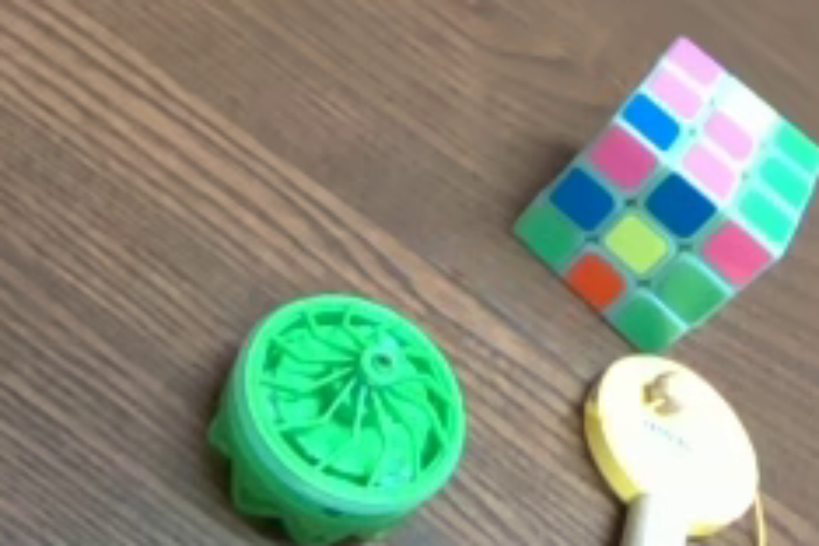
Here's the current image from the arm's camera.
To slide the pastel puzzle cube at (670, 211) to the nearest side edge of the photo, which way should it move, right or left? Right.
Would sliding the green ribbed toy at (337, 432) a little leftward in the image bring it nearer to the pastel puzzle cube at (670, 211)? No.
